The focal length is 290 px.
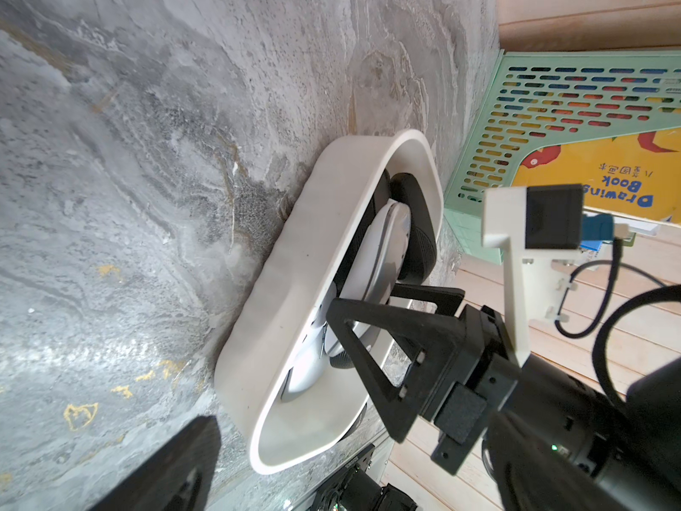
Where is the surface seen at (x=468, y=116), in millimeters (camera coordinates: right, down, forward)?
(198, -199, 436)

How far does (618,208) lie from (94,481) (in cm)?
54.8

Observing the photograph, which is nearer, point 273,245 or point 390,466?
point 273,245

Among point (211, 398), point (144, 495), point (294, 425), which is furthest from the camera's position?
point (294, 425)

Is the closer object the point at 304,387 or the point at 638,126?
the point at 304,387

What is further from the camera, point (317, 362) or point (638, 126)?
point (638, 126)

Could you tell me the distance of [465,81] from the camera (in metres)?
0.386

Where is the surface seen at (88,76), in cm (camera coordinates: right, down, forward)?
(-9.7, -6.5, 11.6)

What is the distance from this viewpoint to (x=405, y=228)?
0.712 ft

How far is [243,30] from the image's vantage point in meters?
0.154

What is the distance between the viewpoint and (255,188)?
7.43 inches

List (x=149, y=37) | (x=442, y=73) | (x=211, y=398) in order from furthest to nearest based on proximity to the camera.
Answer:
(x=442, y=73) → (x=211, y=398) → (x=149, y=37)

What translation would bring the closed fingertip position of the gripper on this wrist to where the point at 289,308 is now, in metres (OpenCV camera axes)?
(-0.035, -0.022, 0.083)

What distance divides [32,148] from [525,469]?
19.3cm

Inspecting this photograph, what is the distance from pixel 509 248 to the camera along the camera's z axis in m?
0.142

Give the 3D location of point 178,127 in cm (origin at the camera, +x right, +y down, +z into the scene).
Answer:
(-7.9, -5.8, 14.5)

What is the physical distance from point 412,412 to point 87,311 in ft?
0.548

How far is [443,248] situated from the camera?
0.554 meters

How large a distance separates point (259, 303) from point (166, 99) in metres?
0.118

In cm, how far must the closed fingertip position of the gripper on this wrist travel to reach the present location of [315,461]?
37.5

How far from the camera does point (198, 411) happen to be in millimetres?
209

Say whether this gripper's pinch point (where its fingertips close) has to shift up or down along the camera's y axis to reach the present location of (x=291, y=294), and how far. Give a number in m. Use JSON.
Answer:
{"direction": "up", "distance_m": 0.029}

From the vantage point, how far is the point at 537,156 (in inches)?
15.96

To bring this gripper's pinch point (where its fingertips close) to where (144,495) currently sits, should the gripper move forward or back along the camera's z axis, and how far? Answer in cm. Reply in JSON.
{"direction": "back", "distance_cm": 3.1}

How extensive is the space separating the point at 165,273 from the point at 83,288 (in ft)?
0.112

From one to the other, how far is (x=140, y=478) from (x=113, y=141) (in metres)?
0.123

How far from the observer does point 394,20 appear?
241mm
